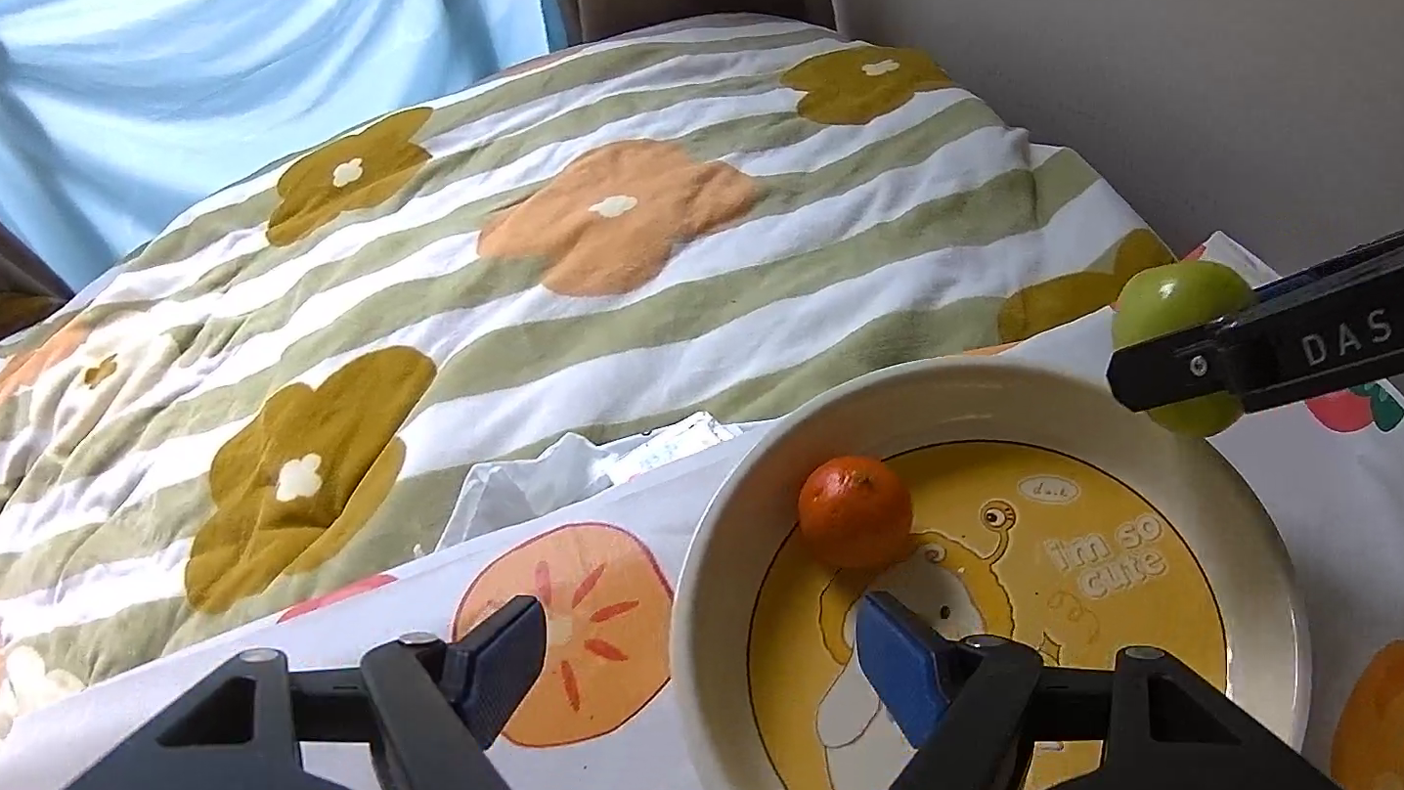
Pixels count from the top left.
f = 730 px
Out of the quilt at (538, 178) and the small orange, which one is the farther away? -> The quilt
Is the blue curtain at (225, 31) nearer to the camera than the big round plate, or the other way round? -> The big round plate
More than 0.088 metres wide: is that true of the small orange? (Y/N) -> N
